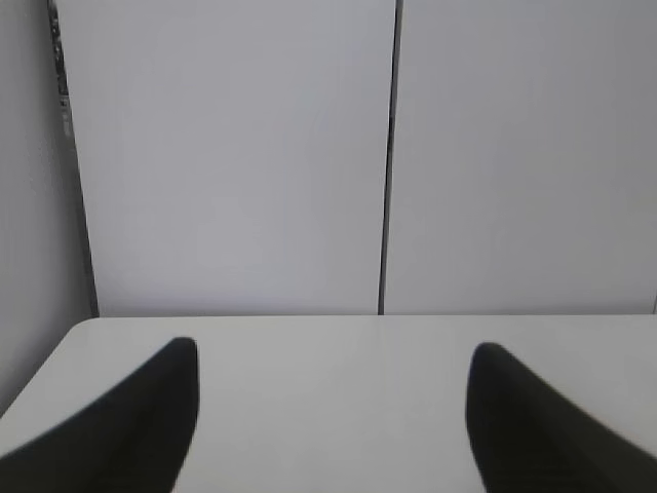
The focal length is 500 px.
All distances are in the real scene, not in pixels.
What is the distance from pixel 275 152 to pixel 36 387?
356 millimetres

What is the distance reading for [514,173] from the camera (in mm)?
604

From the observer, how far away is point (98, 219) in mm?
620

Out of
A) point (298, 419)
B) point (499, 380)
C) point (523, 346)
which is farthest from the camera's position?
point (523, 346)

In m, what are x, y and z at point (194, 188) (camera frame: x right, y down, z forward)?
(-0.160, -0.049, 0.605)

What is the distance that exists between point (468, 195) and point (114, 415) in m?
0.57

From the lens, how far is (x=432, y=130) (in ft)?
1.91

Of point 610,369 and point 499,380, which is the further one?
point 610,369

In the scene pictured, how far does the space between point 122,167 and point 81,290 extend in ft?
0.62

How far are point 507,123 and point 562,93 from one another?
6.5 centimetres

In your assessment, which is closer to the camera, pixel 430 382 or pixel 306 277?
pixel 430 382

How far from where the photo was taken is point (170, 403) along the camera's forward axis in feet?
0.31

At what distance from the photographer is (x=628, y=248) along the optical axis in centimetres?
64.2

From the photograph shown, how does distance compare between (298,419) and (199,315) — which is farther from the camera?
(199,315)

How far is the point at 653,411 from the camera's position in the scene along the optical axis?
487mm

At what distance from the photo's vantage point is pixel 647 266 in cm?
65.2

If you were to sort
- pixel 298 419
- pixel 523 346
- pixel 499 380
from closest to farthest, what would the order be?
pixel 499 380 < pixel 298 419 < pixel 523 346

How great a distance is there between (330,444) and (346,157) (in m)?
0.31

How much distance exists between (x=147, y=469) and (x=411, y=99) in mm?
534

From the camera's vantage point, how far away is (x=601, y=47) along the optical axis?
554mm

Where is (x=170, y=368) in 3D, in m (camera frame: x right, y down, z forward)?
(-0.029, 0.026, 0.095)

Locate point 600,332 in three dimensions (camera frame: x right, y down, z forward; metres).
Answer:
(0.328, 0.124, 0.616)

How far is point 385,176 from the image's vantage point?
0.61m
